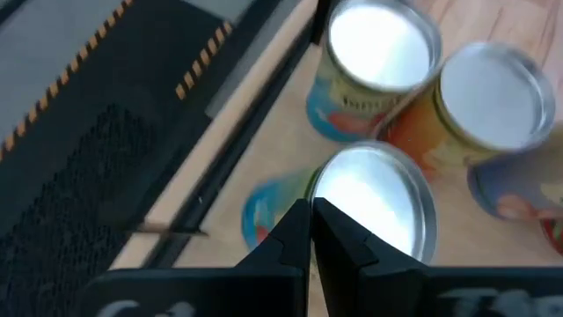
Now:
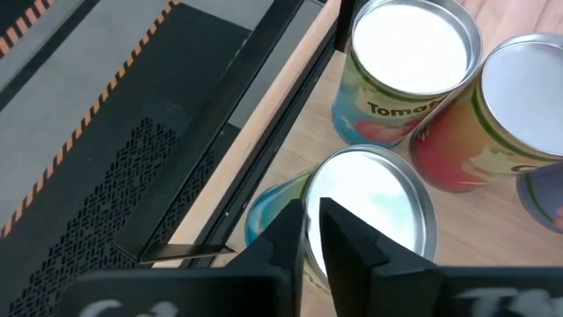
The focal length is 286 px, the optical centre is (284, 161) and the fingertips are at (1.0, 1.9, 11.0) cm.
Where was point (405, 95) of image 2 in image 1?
[375, 89]
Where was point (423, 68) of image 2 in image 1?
[391, 65]
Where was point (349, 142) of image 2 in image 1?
[322, 132]
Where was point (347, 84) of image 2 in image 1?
[322, 76]
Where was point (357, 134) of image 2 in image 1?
[330, 124]
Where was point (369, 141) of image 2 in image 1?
[342, 132]
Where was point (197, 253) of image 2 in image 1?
[173, 231]
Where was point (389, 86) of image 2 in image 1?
[360, 81]
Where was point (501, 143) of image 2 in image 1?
[455, 136]
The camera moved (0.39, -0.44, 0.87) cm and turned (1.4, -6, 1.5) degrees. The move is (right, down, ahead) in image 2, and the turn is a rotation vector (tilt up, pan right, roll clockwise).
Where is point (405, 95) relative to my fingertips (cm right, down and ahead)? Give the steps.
In image 1: (375, 89)
Lens distortion: small
Without the rotation = (375, 89) rotated by (-1.4, 6, -1.5) degrees = (407, 91)
Shift in y = 91 - 95 = -4 px, too small to triangulate
Depth ≈ 14.4 cm
Right of the camera = (x - centre x) · depth / focal length = (405 - 284) · 14.4 / 286 = 6.1 cm
Down from the camera = (y - centre y) · depth / focal length = (95 - 161) · 14.4 / 286 = -3.3 cm
Offset = (right, down, depth) - fingertips = (6.1, -3.3, 14.4) - (1.0, 1.9, 11.0) = (5.1, -5.2, 3.4) cm
Between the fingers? no
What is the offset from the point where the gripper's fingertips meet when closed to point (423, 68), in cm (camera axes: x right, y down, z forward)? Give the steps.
In image 1: (391, 65)
Lens distortion: small
Without the rotation = (391, 65) rotated by (-1.4, 6, -1.5) degrees = (423, 65)
Shift in y = 65 - 68 = -3 px, too small to triangulate
Depth ≈ 14.5 cm
Right of the camera = (x - centre x) · depth / focal length = (423 - 284) · 14.5 / 286 = 7.0 cm
Down from the camera = (y - centre y) · depth / focal length = (68 - 161) · 14.5 / 286 = -4.7 cm
Offset = (right, down, depth) - fingertips = (7.0, -4.7, 14.5) - (1.0, 1.9, 11.0) = (6.0, -6.6, 3.5) cm
Between the fingers? no
